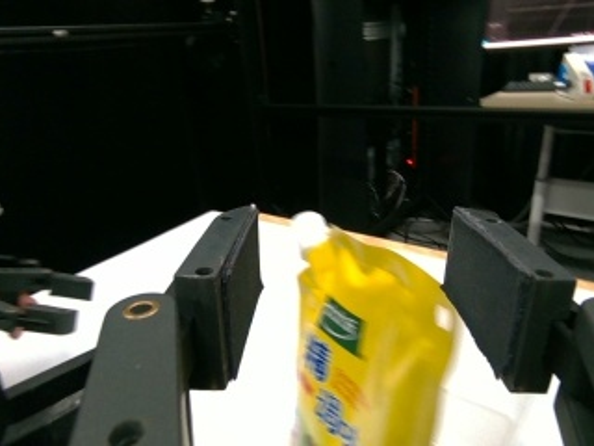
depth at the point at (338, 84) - 1.570 meters
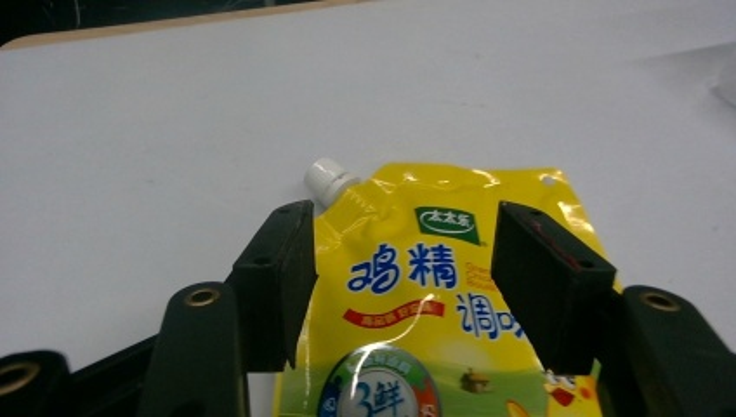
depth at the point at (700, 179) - 0.236 meters
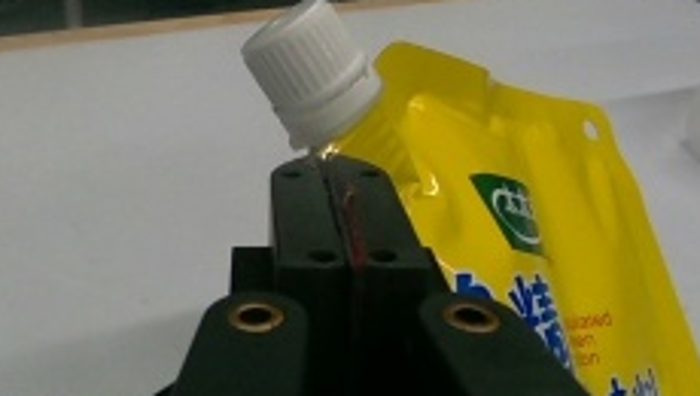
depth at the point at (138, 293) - 0.266 meters
